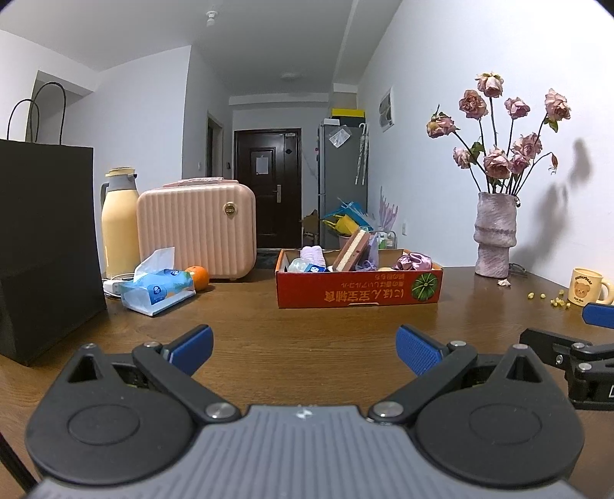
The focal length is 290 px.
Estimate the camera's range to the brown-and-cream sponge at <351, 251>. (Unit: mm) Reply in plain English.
In camera coordinates, the brown-and-cream sponge at <351, 251> has a depth of 558 mm.
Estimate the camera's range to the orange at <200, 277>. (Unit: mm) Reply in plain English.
In camera coordinates, the orange at <200, 277> has a depth of 603 mm.
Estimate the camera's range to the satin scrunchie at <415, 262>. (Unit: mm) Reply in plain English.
In camera coordinates, the satin scrunchie at <415, 262> has a depth of 574 mm.
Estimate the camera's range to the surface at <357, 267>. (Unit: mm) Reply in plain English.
In camera coordinates, the surface at <357, 267> has a depth of 569 mm.
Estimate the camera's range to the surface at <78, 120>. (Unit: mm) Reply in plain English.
In camera coordinates, the surface at <78, 120> has a depth of 2408 mm.
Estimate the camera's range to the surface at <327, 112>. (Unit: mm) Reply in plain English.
In camera coordinates, the surface at <327, 112> has a depth of 4502 mm.
